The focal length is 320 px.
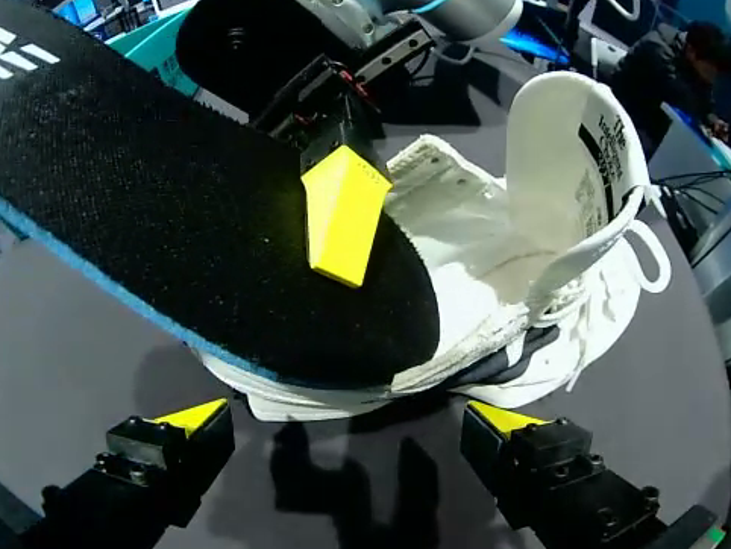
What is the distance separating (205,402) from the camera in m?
0.18

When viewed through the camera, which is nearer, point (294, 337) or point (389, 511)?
point (294, 337)

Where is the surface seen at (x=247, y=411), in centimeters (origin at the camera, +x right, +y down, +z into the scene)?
(-7.4, 8.6, 17.9)

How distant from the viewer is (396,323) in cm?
11.2

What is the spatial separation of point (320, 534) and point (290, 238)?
0.17 m

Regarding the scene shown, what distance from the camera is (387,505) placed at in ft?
0.49

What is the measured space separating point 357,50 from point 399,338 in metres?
0.13

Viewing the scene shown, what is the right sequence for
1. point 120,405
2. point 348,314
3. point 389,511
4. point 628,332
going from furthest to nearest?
point 628,332 → point 120,405 → point 389,511 → point 348,314

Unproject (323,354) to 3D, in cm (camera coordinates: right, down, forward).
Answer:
(-1.1, 2.1, 8.4)

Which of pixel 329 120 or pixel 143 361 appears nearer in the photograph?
pixel 329 120

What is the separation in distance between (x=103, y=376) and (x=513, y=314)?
0.28m

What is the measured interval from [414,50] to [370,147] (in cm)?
5.9

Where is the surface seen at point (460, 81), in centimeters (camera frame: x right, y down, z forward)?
(13.7, -28.3, 39.2)

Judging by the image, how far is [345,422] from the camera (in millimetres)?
177

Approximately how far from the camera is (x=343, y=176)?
0.308 feet

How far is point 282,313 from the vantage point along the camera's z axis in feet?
0.25

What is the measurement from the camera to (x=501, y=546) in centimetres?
13.0

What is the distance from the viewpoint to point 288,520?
144 mm

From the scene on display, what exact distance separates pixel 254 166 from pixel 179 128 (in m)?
0.03

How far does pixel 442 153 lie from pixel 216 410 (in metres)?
0.12

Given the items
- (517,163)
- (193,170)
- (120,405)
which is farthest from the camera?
(120,405)

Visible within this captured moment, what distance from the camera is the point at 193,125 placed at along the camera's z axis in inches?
2.70

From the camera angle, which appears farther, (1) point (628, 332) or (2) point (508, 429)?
(1) point (628, 332)
